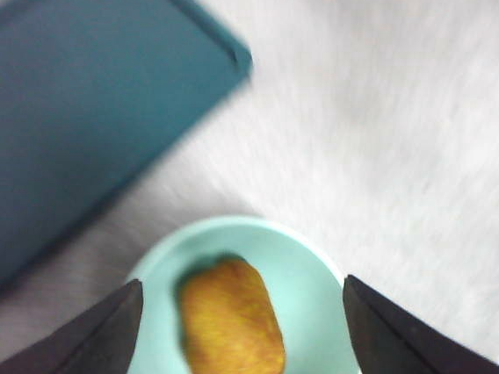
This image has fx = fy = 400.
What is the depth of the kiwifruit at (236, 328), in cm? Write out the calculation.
Actual span ~ 5.1 cm
Edges: (183, 346), (275, 316)
Span in pixels = sqrt((275 - 183)**2 + (346 - 316)**2) = 97 px
Depth = focal length * actual span / span in pixels = 400 * 5.1 / 97 = 21.0 cm
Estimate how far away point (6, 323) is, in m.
0.225
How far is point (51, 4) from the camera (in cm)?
29.2
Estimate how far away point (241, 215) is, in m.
0.268
